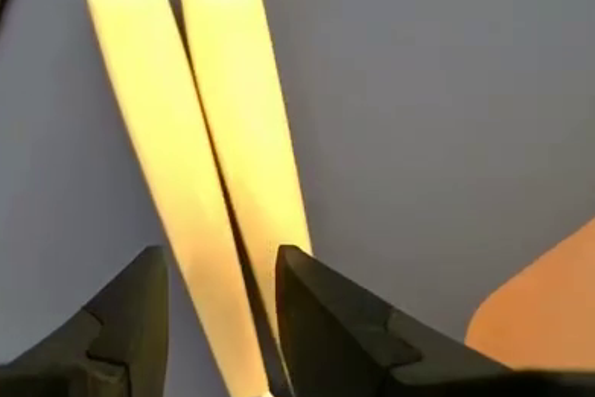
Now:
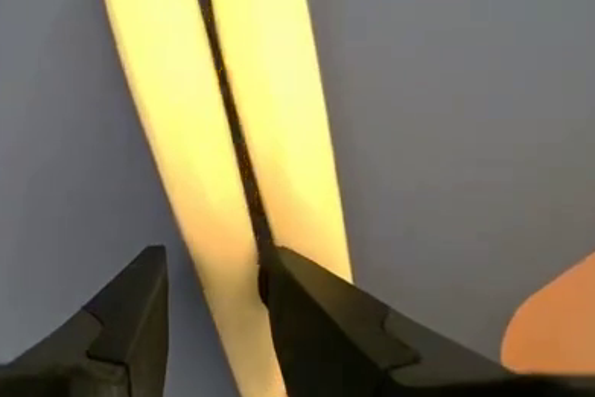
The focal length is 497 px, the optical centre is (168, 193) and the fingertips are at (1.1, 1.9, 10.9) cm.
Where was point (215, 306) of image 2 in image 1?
[201, 306]
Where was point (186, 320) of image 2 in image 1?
[178, 319]
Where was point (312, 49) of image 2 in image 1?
[277, 82]
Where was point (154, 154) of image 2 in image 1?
[147, 172]
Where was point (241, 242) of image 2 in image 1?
[224, 244]
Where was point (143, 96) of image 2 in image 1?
[137, 124]
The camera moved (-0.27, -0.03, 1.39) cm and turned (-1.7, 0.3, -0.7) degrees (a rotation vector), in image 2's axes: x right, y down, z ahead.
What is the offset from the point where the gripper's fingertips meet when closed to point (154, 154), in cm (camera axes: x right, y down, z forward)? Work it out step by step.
Match in image 1: (147, 172)
Lens distortion: small
Without the rotation = (147, 172) rotated by (1.7, -0.3, 0.7) degrees = (145, 157)
Shift in x = 145 - 154 = -9 px, too small to triangulate
Estimated depth ≈ 10.6 cm
Right of the camera = (x - centre x) * depth / focal length = (154 - 168) * 10.6 / 497 = -0.3 cm
Down from the camera = (y - centre y) * depth / focal length = (154 - 193) * 10.6 / 497 = -0.8 cm
From the fingertips = (right, down, depth) - fingertips = (-0.3, -0.8, 10.6) - (1.1, 1.9, 10.9) = (-1.4, -2.7, -0.3) cm
Would the fingertips close on that exact spot? no
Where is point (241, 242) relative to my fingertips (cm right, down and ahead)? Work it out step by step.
Match in image 1: (224, 244)
Lens distortion: small
Without the rotation = (224, 244) rotated by (1.7, -0.3, 0.7) degrees = (221, 230)
Shift in x = 221 - 241 = -20 px
Pixels from centre = 221 - 168 = 53 px
Depth = (focal length * move right - pixels from centre * move ahead) / shift = (497 * (-0.27) - 53 * 1.39) / (-20) = (-134.19 - 73.67) / (-20) = -207.86 / (-20) = 10.4 cm
Right of the camera = (x - centre x) * depth / focal length = (241 - 168) * 10.4 / 497 = 1.5 cm
Down from the camera = (y - centre y) * depth / focal length = (242 - 193) * 10.4 / 497 = 1.0 cm
From the fingertips = (right, down, depth) - fingertips = (1.5, 1.0, 10.4) - (1.1, 1.9, 10.9) = (0.4, -0.9, -0.5) cm
Would the fingertips close on that exact spot? yes
